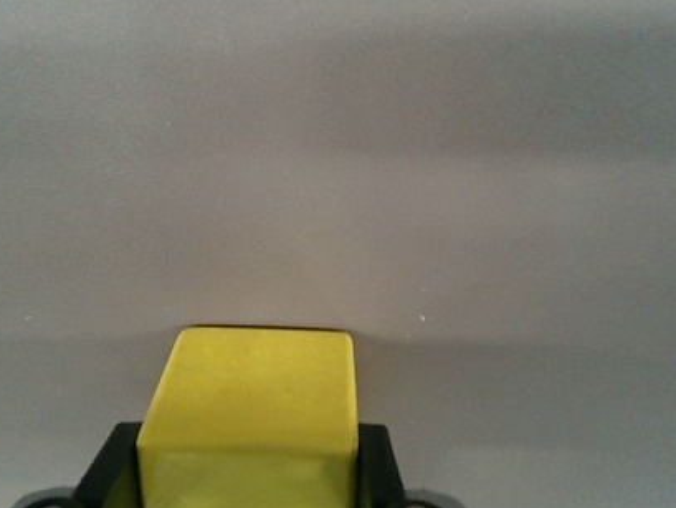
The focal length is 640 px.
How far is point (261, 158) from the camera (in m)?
0.17
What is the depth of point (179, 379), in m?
0.16
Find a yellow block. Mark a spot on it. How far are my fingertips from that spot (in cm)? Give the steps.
Where the fingertips would meet: pixel (254, 460), depth ≈ 16.4 cm
Yellow block: pixel (250, 427), depth ≈ 14.3 cm
Forward = object depth − fingertip depth = 14.3 − 16.4 = -2.1 cm
Right of the fingertips ≈ 0.0 cm
Down from the fingertips ≈ -1.5 cm
Distance = √(forward² + right² + down²) = √((-2.1)² + 0.0² + (-1.5)²) = 2.6 cm
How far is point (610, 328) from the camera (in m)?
0.18
